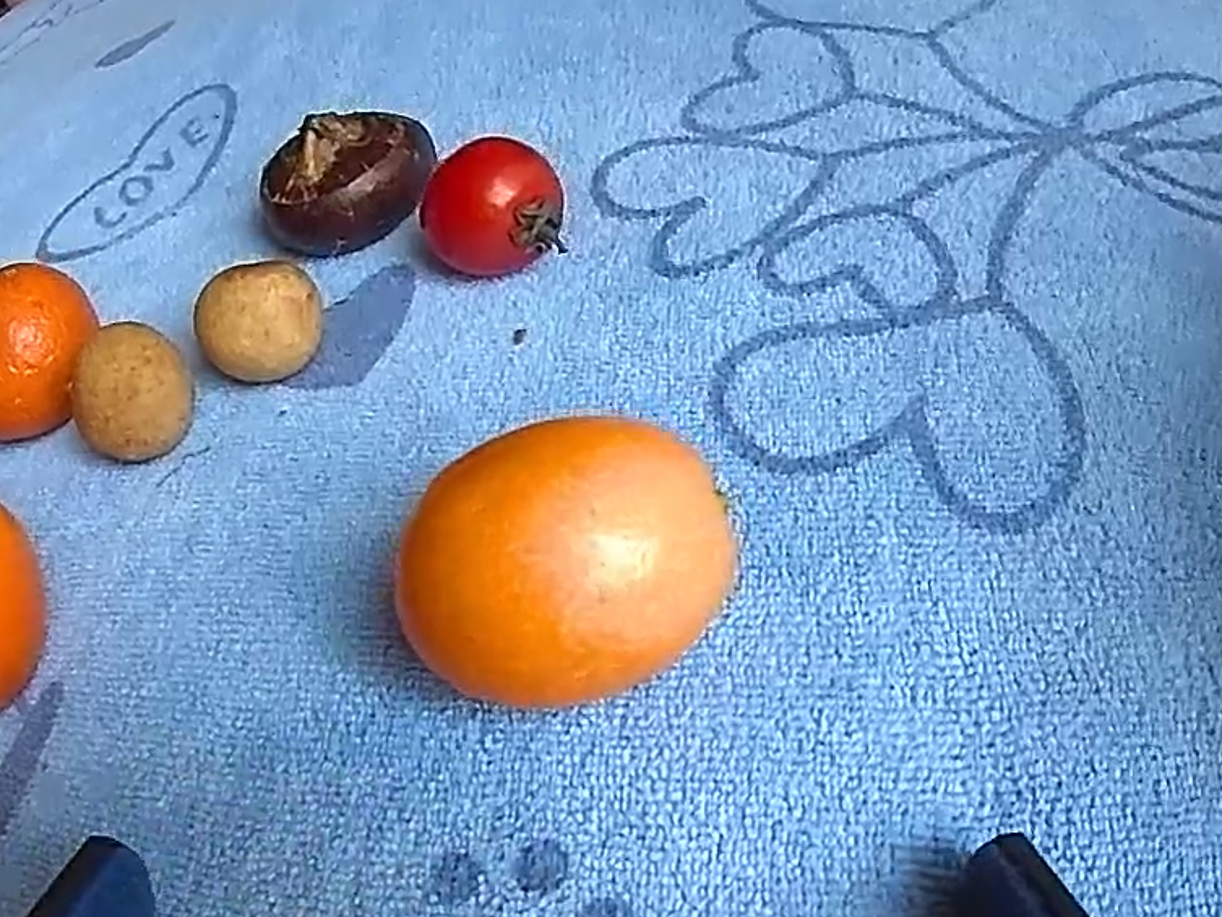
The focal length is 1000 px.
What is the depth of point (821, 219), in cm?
18.3
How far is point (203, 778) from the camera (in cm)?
14.6
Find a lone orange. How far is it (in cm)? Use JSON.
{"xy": [567, 560], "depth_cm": 11.7}
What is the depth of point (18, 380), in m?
0.191
